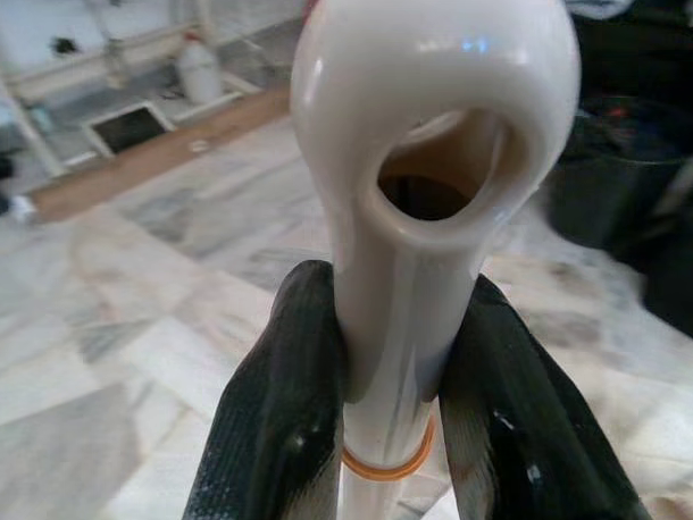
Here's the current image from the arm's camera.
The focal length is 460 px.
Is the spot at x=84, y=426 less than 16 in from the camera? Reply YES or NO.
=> NO
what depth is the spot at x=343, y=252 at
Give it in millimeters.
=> That's 65 mm.
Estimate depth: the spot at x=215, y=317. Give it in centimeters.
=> It's about 109.6 cm away.
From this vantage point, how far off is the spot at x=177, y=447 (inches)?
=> Maybe 35.0 in.
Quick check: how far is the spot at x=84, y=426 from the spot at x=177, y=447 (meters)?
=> That's roughly 0.208 m.
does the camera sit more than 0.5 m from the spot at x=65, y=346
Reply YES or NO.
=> YES
